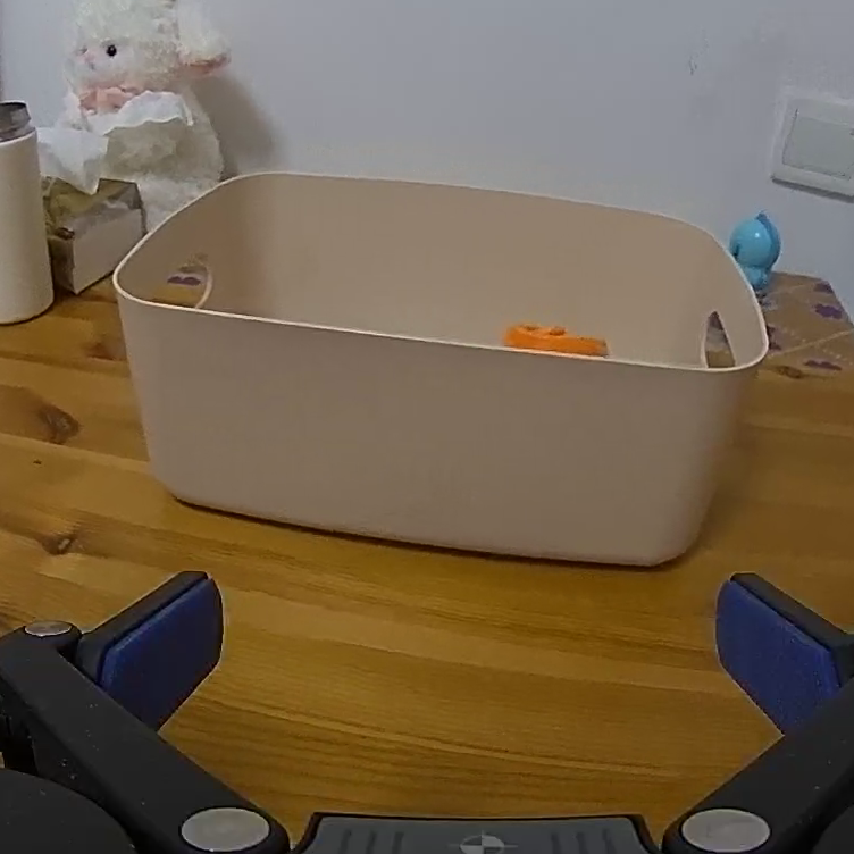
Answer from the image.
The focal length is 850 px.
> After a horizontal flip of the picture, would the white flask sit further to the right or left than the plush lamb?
Right
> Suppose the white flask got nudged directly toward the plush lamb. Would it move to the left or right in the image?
Right
